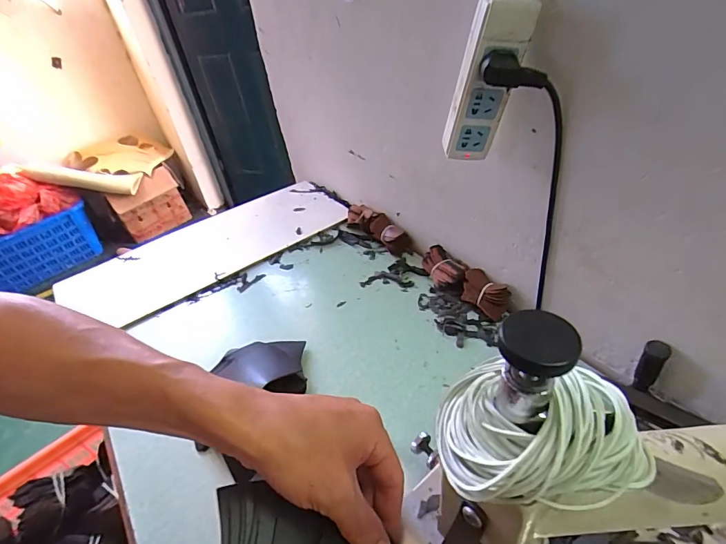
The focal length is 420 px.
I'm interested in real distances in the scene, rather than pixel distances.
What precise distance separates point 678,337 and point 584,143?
234 mm

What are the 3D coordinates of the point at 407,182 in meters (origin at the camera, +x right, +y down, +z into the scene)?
(0.078, -0.157, 0.732)

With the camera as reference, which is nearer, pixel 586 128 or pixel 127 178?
pixel 586 128

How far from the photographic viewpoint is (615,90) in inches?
16.45

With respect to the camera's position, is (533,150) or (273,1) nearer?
(533,150)

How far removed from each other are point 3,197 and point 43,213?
0.559 feet

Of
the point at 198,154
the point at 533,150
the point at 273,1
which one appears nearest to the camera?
the point at 533,150

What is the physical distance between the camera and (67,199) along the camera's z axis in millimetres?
2219

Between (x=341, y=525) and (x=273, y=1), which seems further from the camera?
(x=273, y=1)

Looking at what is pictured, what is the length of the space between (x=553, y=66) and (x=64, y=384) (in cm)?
50.4

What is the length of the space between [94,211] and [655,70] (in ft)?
8.63

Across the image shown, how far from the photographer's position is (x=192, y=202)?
2.73m

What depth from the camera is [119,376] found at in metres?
0.26

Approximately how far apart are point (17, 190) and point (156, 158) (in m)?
0.68

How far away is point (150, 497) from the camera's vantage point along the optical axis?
0.47 metres

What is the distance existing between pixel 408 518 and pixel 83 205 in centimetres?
261.3

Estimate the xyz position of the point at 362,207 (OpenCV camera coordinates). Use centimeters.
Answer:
(-0.1, -13.2, 85.6)

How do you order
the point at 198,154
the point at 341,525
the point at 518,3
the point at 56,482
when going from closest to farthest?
the point at 341,525
the point at 518,3
the point at 56,482
the point at 198,154

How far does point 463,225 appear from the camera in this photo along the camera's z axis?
0.69 meters

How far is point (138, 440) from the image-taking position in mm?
524

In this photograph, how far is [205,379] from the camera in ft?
0.87

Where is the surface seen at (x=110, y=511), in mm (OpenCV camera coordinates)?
(-589, 559, 971)

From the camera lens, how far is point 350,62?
825mm
